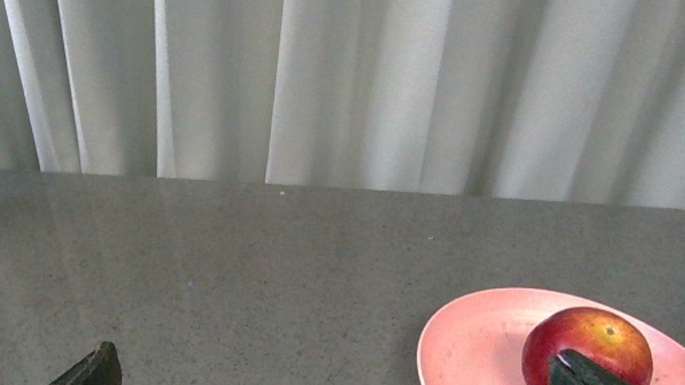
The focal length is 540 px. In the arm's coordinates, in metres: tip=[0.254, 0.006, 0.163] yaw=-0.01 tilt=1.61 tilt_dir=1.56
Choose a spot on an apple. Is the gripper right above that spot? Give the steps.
Apple: at (583, 341)
Going straight down, the gripper lands: below the image
Gap right in the image ≈ 0.204 m
Gap up in the image ≈ 0.214 m
Image right, in the arm's axes = (cos(yaw), sin(yaw)) = (cos(-0.01), sin(-0.01)) = (1.000, -0.010)
Image up, in the arm's axes = (-sin(yaw), cos(yaw)) = (0.010, 1.000)
Move = gap right × image right + gap up × image up = 0.204 × (1.000, -0.010) + 0.214 × (0.010, 1.000) = (0.206, 0.212) m
Target = tip + move = (0.254, 0.006) + (0.206, 0.212) = (0.460, 0.218) m
Distance to move = √(0.206² + 0.212²) = 0.296 m
Lined up (within 0.02 m)? 0.296 ≥ 0.02, so no
